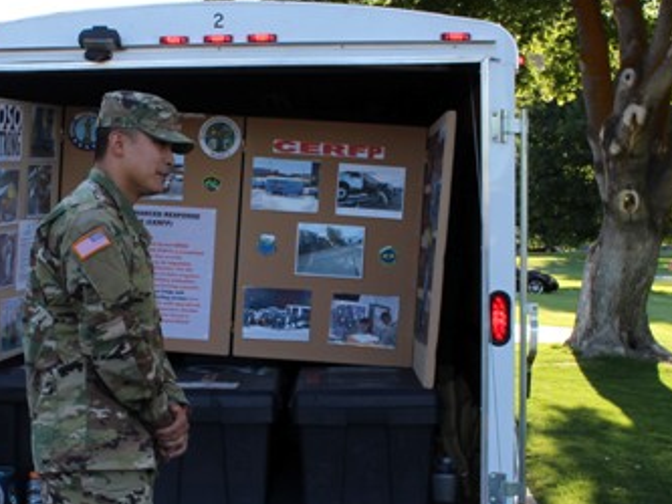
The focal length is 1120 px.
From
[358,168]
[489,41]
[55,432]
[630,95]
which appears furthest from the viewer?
[630,95]

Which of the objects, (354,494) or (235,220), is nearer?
(354,494)

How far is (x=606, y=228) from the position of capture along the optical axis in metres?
15.5

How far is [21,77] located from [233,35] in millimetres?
1278

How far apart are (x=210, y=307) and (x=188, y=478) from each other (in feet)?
4.14

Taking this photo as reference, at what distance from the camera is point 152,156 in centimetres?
346

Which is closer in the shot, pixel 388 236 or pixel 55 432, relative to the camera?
pixel 55 432

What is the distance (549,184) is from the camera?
140 feet

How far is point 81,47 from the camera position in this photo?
4.47m

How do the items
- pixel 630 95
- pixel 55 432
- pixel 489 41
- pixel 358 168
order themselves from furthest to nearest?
pixel 630 95, pixel 358 168, pixel 489 41, pixel 55 432

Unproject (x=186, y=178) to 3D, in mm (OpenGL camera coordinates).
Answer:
(-808, 396, -6032)

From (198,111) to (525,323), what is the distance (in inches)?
98.6

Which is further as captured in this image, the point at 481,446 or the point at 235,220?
the point at 235,220

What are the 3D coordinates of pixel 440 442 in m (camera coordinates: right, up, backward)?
(0.50, -0.92, -5.42)

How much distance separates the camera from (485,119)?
177 inches

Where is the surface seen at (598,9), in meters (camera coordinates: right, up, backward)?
(3.57, 3.32, -15.96)

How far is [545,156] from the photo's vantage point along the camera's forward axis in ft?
139

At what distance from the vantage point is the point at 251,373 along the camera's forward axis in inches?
222

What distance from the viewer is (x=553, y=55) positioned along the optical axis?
2104 cm

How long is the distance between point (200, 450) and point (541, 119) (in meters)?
39.8

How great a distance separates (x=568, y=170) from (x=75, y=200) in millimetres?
40091

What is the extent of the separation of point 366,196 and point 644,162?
9.87m

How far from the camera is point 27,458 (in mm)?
5119
